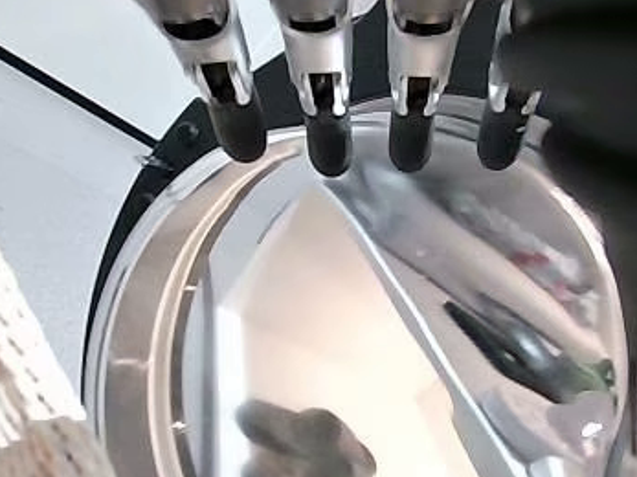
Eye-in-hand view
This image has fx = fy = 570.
(1) Distance from camera: which is greater, the spot at (575, 122) or the spot at (320, 101)?
Solution: The spot at (320, 101).
(2) Need depth of the spot at (410, 87) from the camera. Roughly is fine.
Solution: About 16 centimeters.
(3) Which is at less depth: the spot at (79, 107) or the spot at (426, 252)?
Solution: The spot at (426, 252).
(4) The spot at (494, 244) and the spot at (509, 417): distance? Roughly is fine.
Solution: About 8 centimeters.
(5) please estimate depth for the spot at (509, 417)
Roughly is fine.
Solution: About 24 centimeters.
(6) Please tell me the depth of the spot at (494, 244) as seen from the camera. Roughly is fine.
Solution: About 24 centimeters.
